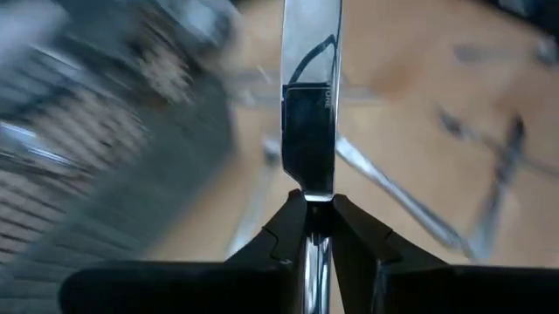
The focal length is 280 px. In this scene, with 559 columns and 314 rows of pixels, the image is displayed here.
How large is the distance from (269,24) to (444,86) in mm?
276

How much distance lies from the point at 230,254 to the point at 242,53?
11.12 inches

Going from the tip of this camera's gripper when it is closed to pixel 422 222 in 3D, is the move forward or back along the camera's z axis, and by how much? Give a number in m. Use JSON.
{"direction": "forward", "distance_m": 0.187}

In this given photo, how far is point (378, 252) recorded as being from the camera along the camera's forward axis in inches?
2.46

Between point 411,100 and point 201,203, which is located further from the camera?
point 411,100

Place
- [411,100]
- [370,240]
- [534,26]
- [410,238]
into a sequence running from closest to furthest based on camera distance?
[370,240]
[410,238]
[411,100]
[534,26]

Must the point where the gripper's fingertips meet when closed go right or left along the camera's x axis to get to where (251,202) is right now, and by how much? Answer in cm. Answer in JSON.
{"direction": "left", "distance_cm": 4.2}

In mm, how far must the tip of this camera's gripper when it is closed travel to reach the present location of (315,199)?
22

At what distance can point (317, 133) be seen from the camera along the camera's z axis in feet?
0.28

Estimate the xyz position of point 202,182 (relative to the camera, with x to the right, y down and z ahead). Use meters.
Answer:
(-0.086, 0.024, 0.304)

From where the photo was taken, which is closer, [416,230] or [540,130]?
[416,230]

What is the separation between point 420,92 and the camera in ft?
1.27

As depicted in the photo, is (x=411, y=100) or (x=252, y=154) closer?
(x=252, y=154)

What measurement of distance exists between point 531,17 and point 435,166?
355mm

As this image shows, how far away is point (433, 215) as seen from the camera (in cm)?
30.0

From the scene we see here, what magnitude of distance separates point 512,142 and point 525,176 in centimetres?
4.7

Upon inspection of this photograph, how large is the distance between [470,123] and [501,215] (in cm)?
12.3

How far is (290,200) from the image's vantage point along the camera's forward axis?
99mm

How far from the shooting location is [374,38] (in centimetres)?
43.8

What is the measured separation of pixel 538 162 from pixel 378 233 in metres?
0.39

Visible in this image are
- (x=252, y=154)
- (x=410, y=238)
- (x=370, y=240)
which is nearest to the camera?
(x=370, y=240)

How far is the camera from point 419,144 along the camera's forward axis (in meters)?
0.35

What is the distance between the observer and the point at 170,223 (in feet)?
0.94

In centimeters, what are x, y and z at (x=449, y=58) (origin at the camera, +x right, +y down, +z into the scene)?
(25.2, -15.4, 42.3)

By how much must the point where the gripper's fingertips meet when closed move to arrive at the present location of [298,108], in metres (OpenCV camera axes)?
(-0.005, -0.035, -0.025)

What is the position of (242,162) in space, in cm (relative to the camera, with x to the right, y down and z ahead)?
(-4.6, 0.3, 32.6)

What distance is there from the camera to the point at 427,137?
1.154 ft
